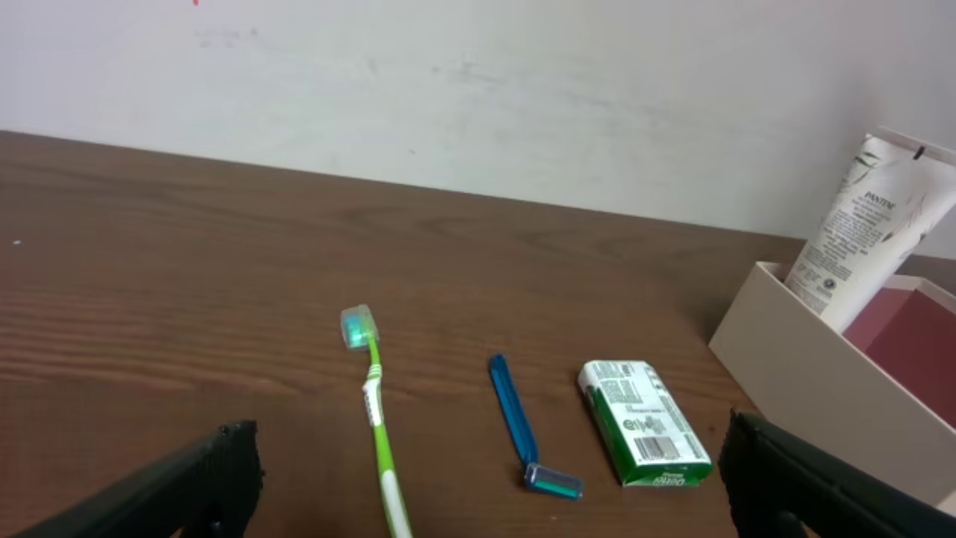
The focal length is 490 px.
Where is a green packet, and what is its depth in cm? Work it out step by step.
Location: (652, 443)
Endpoints: (618, 362), (671, 484)
Size in pixels = √((671 − 618)² + (484 − 362)²) = 133 px
Real size ≈ 8.4 cm
Distance from the camera = focal length × real size / size in pixels = 490 × 8.4 / 133 = 30.9 cm
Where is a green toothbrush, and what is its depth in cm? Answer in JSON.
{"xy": [360, 334], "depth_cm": 34.5}
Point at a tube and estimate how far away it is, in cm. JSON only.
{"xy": [894, 199], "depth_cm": 30.4}
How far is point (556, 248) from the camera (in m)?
0.54
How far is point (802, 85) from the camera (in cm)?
59.2
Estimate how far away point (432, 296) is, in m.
0.42
